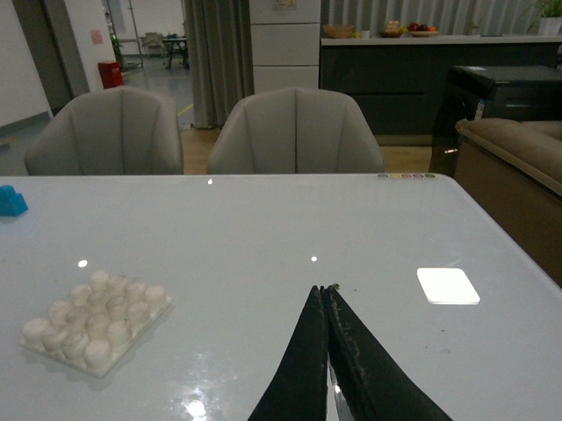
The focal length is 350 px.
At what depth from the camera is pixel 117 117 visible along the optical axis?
3.281 ft

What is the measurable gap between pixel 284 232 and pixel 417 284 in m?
0.243

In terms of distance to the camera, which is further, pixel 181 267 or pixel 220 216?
pixel 220 216

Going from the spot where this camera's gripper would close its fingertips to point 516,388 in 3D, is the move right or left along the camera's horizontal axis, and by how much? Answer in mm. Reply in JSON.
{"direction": "right", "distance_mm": 239}

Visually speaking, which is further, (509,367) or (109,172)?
(109,172)

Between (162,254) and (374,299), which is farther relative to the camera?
(162,254)

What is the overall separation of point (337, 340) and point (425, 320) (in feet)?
1.377

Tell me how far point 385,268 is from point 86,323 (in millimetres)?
413

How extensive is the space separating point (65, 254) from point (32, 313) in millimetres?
144

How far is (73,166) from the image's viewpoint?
101.2 centimetres

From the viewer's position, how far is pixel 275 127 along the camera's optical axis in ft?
3.202

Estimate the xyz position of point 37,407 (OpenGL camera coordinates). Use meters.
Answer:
(-0.245, -0.193, -0.348)

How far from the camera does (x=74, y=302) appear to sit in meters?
0.440

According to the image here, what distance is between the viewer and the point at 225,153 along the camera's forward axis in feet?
3.026

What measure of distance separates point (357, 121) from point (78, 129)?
2.628 feet

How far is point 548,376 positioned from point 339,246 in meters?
0.316

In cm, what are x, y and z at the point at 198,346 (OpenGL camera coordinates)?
(-9.8, -15.5, -41.1)

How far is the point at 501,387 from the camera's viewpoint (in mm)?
365

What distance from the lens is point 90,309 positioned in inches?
16.81

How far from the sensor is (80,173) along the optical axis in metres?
1.025

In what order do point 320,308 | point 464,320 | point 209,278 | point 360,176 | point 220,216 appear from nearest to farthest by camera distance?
1. point 320,308
2. point 464,320
3. point 209,278
4. point 220,216
5. point 360,176

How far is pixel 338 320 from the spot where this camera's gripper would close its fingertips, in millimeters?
19

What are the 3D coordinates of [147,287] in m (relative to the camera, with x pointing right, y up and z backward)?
(-0.195, -0.105, -0.506)

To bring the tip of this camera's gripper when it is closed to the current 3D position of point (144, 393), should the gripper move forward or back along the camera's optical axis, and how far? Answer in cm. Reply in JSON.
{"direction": "forward", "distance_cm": 25.9}

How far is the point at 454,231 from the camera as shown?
24.91 inches

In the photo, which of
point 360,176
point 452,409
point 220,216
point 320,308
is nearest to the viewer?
point 320,308

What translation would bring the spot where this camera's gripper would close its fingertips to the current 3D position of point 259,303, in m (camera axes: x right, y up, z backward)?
(-0.038, -0.098, -0.374)
